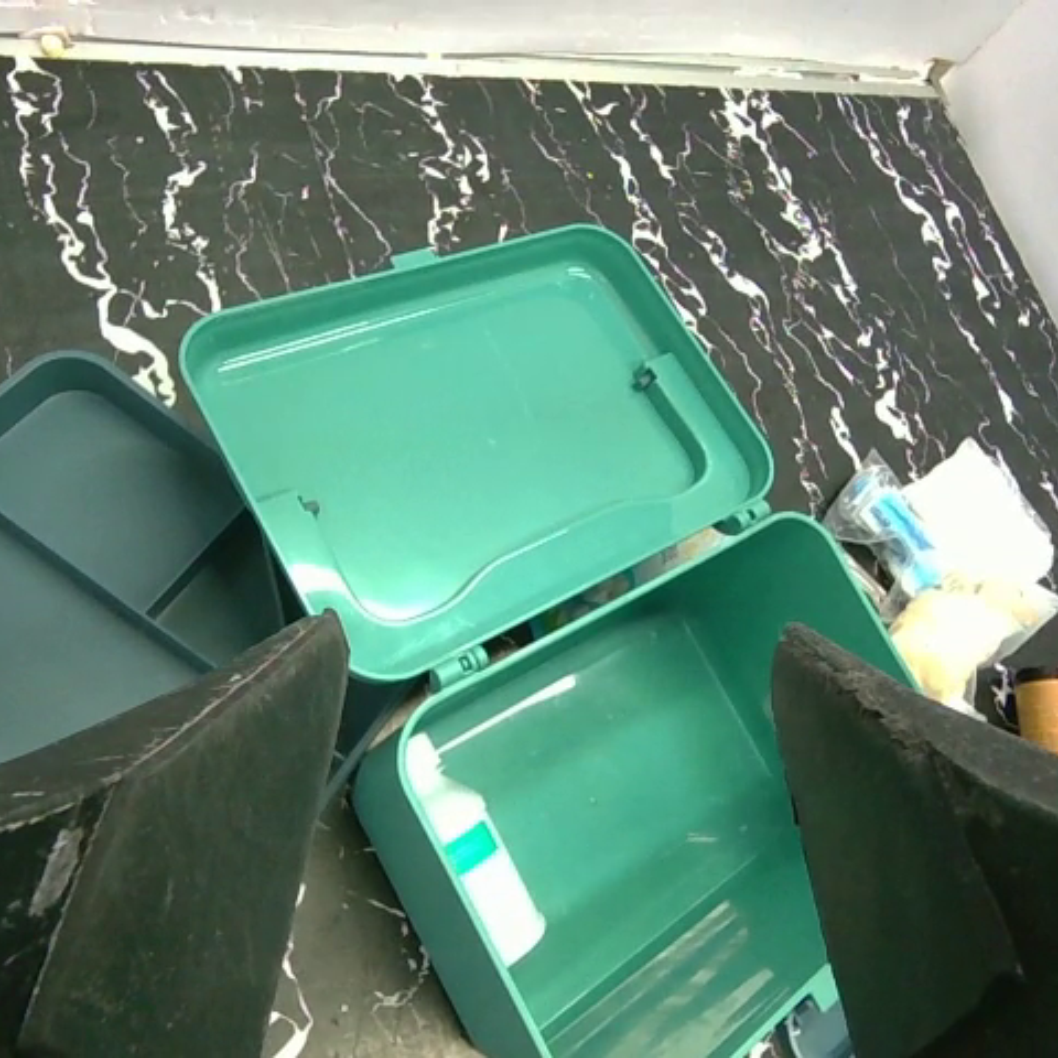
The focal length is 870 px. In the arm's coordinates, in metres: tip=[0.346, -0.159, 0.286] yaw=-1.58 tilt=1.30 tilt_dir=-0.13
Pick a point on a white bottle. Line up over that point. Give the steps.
White bottle: pixel (455, 810)
Going straight down, the gripper lands at: (309, 800)
Gap right in the picture: about 0.053 m
Gap up in the picture: about -0.005 m
Picture right, in the arm's axes = (cos(yaw), sin(yaw)) = (cos(-1.58), sin(-1.58)) = (-0.009, -1.000)
Picture up, in the arm's axes = (-sin(yaw), cos(yaw)) = (1.000, -0.009)
Move = gap right * picture right + gap up * picture up = 0.053 * (-0.009, -1.000) + (-0.005) * (1.000, -0.009) = (-0.005, -0.053) m
New position = tip + move = (0.346, -0.159) + (-0.005, -0.053) = (0.341, -0.212) m
Distance to move = sqrt((-0.005)^2 + (-0.053)^2) = 0.053 m
Lined up to begin with (within 0.02 m)? 0.053 >= 0.02, so no
